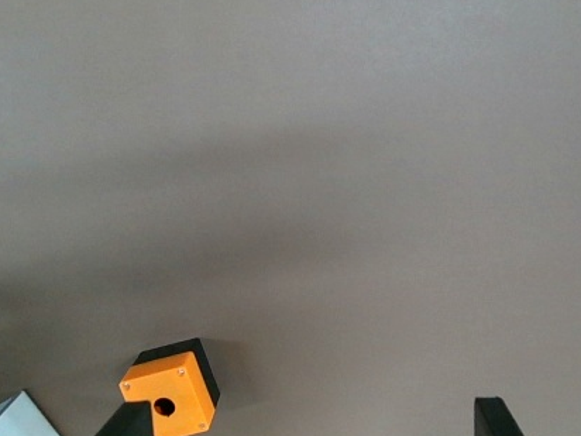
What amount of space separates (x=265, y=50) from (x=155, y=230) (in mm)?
221

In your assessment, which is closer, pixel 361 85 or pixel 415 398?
pixel 361 85

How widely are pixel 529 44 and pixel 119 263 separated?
0.482 meters

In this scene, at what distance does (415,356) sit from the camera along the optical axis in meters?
0.612

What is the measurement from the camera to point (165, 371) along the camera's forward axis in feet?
1.868

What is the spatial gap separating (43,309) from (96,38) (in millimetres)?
298

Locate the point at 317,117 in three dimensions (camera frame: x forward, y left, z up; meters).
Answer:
(0.550, -0.028, 0.101)

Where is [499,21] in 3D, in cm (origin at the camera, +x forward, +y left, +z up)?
(51.0, -20.4, 19.2)

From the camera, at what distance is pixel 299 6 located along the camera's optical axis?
0.523m

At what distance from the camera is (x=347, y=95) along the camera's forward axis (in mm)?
542

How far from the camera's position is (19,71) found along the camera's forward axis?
0.563 meters

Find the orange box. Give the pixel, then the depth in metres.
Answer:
[172, 395], 0.574 metres

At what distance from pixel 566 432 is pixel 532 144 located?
35.4 centimetres

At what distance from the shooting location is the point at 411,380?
621 mm

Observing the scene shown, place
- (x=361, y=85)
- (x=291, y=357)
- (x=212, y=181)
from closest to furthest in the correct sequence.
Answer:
(x=361, y=85), (x=212, y=181), (x=291, y=357)

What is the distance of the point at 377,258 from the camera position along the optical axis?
585 mm

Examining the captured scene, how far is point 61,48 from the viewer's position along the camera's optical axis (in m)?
0.553
